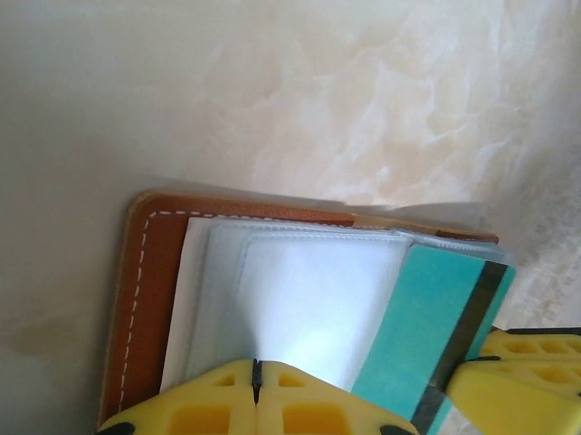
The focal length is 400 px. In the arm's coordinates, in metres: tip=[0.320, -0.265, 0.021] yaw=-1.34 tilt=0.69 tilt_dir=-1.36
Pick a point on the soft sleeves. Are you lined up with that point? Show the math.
Soft sleeves: pixel (312, 295)
Where the gripper would land if lowered straight down: (238, 363)
Gap right in the picture ≈ 0.018 m
Gap up in the picture ≈ 0.018 m
Picture right, in the arm's axes = (cos(yaw), sin(yaw)) = (cos(-1.34), sin(-1.34)) = (0.229, -0.973)
Picture up, in the arm's axes = (-sin(yaw), cos(yaw)) = (0.973, 0.229)
Move = gap right * picture right + gap up * picture up = 0.018 * (0.229, -0.973) + 0.018 * (0.973, 0.229) = (0.022, -0.013) m
New position = tip + move = (0.320, -0.265) + (0.022, -0.013) = (0.342, -0.278) m
Length of the move = sqrt(0.022^2 + (-0.013)^2) = 0.026 m
Lined up (within 0.02 m)? 0.026 >= 0.02, so no
